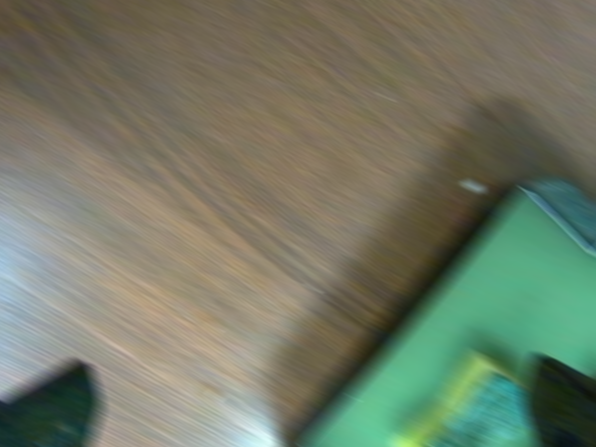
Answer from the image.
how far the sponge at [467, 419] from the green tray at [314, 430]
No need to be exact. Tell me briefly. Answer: Roughly 0.10m in a straight line.
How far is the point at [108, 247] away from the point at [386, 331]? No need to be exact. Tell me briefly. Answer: 0.19m or so.
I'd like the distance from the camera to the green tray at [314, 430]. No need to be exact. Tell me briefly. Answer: Looks like 0.28m.
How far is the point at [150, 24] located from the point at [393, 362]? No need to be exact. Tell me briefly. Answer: Around 0.27m, point to point.
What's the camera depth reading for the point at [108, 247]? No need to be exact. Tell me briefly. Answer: Looks like 0.28m.
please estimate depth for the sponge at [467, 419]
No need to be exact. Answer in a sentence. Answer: The depth is 0.29m.
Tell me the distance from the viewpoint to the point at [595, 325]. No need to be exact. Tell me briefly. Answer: 0.31m from the camera.
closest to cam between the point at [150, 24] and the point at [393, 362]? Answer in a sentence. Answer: The point at [150, 24] is nearer the lens.
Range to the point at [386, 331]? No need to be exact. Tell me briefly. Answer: Close to 0.30m.
